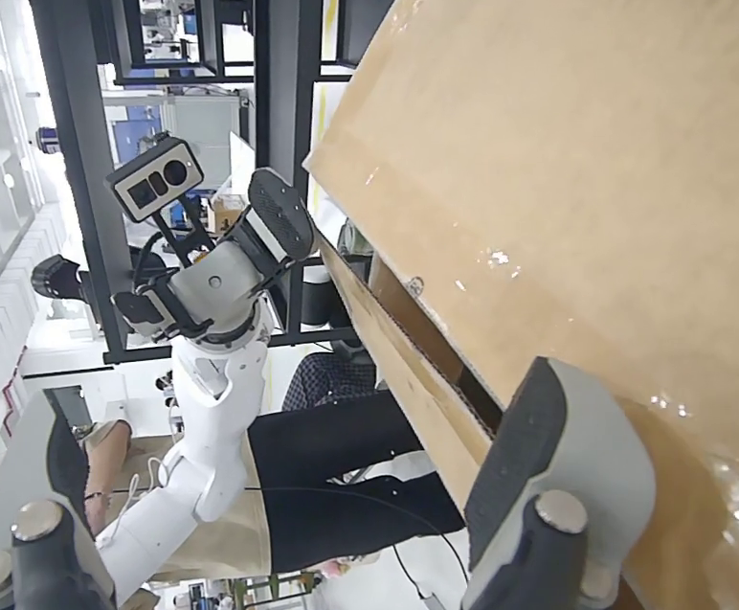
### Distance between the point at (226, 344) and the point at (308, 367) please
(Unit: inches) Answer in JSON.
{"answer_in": 45.1}

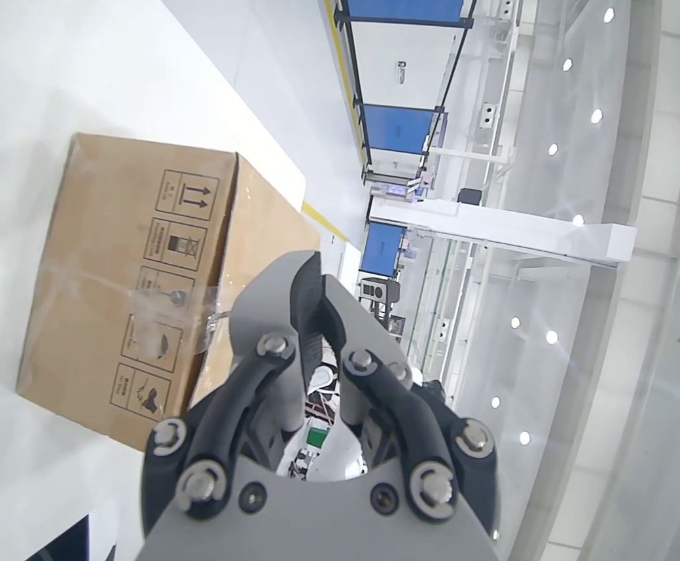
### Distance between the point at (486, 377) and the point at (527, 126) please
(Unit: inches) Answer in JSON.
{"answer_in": 190.5}

